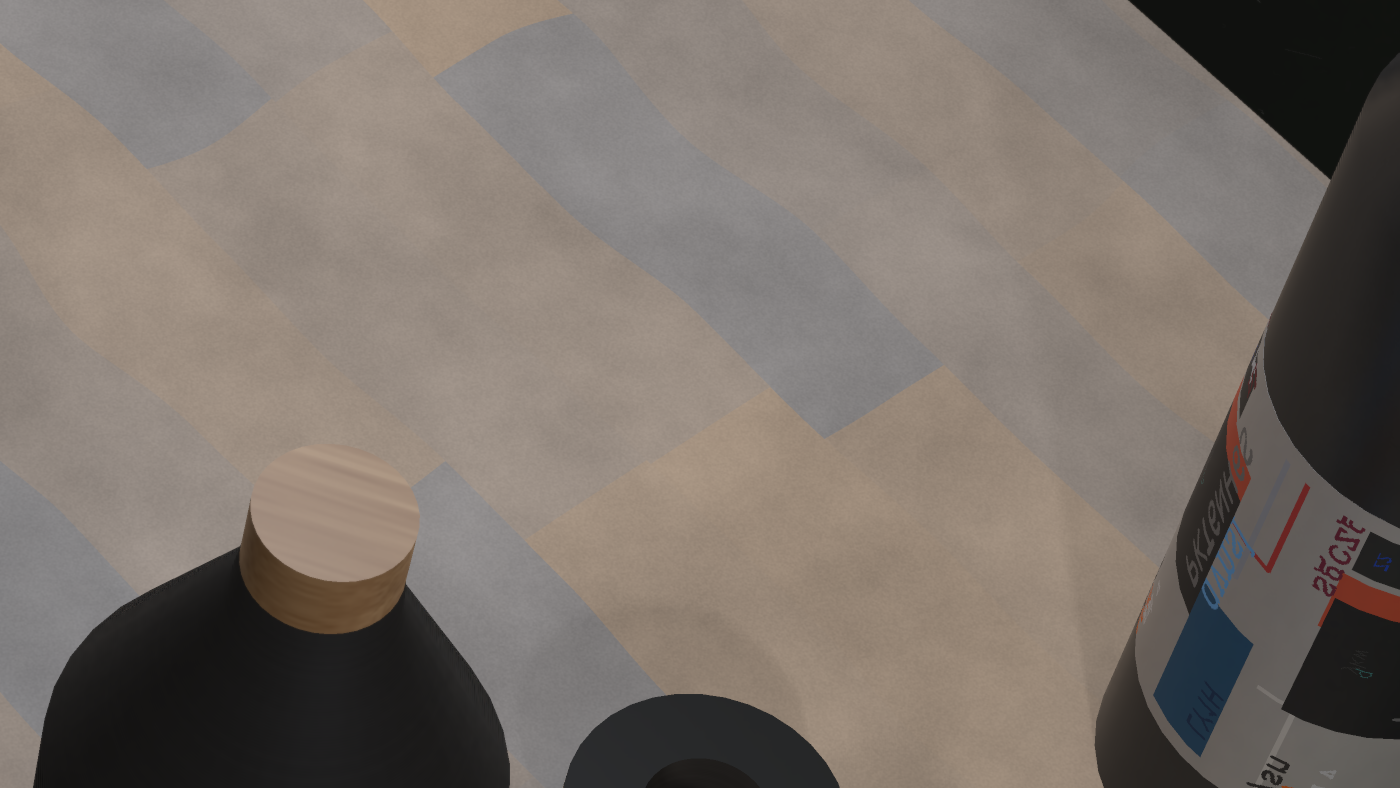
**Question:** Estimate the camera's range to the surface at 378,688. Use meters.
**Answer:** 0.96

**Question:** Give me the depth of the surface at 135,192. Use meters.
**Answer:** 1.38

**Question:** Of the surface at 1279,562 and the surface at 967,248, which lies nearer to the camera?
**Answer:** surface at 1279,562

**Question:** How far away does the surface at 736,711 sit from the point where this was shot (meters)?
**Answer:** 1.29

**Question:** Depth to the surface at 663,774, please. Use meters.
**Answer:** 1.28

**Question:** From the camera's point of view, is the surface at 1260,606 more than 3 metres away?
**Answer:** no

